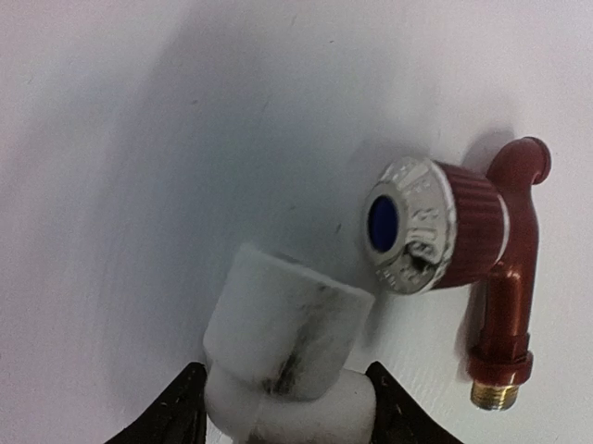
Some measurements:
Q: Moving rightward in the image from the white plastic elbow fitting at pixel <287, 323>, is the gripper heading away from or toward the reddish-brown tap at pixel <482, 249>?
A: toward
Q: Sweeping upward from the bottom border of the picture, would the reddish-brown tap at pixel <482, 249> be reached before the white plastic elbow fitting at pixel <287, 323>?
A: no
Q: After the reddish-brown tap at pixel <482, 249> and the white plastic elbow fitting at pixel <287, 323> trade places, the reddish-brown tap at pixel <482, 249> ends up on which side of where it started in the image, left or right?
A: left
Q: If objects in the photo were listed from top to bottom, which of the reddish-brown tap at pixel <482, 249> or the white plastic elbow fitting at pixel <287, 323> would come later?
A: the white plastic elbow fitting
